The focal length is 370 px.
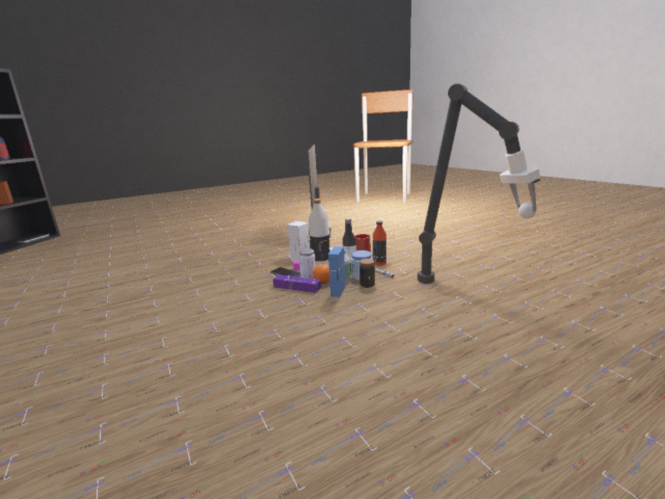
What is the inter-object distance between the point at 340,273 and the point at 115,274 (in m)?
1.101

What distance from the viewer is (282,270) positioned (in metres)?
1.642

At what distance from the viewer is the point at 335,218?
8.289ft

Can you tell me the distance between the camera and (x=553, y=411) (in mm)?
803

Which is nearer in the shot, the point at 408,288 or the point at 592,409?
the point at 592,409

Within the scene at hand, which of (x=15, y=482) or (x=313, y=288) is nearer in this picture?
(x=15, y=482)

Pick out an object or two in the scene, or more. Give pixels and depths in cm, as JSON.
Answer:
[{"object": "jar", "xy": [367, 272], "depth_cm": 142.1}, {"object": "bottle", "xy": [379, 244], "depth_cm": 163.2}, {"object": "box", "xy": [337, 271], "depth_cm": 134.9}]

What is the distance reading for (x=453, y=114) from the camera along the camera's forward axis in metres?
1.228

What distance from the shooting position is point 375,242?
5.368ft

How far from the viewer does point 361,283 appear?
1.451m

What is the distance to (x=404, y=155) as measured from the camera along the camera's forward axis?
2.790 meters

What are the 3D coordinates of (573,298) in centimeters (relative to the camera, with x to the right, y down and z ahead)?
(83.7, 17.2, 127.9)

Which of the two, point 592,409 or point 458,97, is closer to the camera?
point 592,409

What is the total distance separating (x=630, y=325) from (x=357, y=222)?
1.533 meters

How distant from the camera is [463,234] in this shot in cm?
204.4

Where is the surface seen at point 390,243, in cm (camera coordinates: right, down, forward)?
(30.6, -3.0, 195.3)

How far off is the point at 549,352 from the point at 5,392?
56.73 inches

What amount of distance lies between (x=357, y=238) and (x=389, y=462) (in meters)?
1.093
